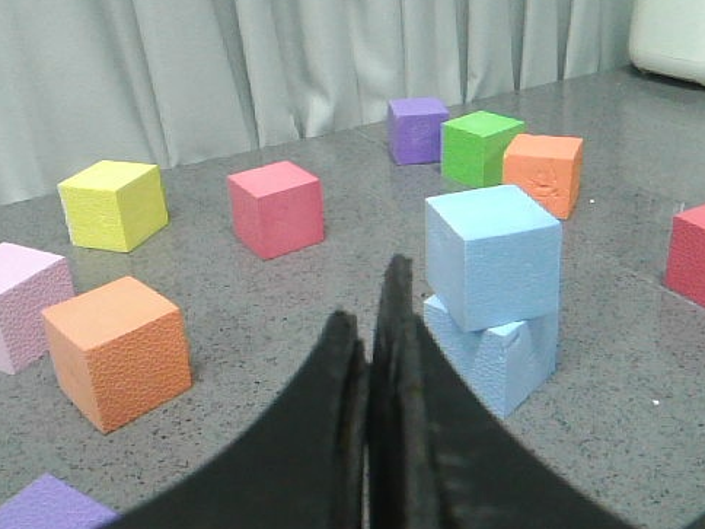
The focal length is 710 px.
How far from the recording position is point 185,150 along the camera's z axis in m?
0.822

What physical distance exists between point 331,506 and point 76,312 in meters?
0.413

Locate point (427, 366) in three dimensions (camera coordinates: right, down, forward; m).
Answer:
(0.010, 0.014, 0.098)

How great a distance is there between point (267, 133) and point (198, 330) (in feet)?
1.292

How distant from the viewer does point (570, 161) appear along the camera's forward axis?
2.047 feet

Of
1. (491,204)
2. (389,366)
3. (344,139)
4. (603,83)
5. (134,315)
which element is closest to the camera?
(389,366)

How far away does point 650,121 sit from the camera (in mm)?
879

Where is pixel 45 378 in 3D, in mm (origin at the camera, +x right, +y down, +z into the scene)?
(-202, 74, 492)

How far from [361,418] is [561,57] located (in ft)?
3.529

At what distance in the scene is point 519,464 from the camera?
7.7 cm

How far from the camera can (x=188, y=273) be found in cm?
60.4

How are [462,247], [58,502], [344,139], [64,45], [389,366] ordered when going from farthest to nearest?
[344,139], [64,45], [462,247], [58,502], [389,366]

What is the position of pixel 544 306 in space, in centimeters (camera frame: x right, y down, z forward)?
(11.0, 2.4, 41.0)

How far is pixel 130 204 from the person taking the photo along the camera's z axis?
63.2cm

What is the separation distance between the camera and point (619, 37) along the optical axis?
43.71 inches

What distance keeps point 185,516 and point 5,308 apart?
1.522 feet

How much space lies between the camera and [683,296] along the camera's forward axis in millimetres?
528

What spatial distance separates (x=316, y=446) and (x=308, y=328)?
0.446 metres

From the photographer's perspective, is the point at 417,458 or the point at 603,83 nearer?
the point at 417,458

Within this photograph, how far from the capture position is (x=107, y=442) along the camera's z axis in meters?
0.434

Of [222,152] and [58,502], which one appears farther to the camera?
[222,152]

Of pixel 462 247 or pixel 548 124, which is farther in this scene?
pixel 548 124

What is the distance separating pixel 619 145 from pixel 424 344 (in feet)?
2.575
